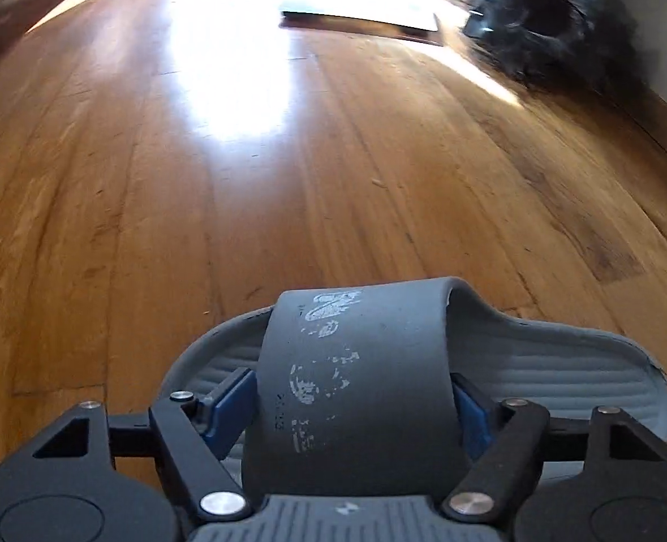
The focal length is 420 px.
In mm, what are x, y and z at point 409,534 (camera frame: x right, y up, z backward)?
(10, -36, -49)

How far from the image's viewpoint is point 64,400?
167mm

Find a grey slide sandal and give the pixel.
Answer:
(359, 377)

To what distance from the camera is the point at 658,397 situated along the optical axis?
0.147 meters

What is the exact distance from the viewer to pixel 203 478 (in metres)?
0.063

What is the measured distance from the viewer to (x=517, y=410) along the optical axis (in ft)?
0.290

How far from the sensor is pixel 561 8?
430 millimetres

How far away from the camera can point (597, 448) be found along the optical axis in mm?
66

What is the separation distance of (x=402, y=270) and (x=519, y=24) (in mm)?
474

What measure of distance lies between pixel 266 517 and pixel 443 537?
2.6cm

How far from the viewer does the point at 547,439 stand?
79mm

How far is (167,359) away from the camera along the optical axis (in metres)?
0.184

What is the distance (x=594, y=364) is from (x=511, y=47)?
0.480m

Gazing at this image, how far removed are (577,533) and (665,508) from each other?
0.70 inches

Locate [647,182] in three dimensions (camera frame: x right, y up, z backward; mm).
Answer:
(299, 91, -317)

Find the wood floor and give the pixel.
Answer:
(116, 207)
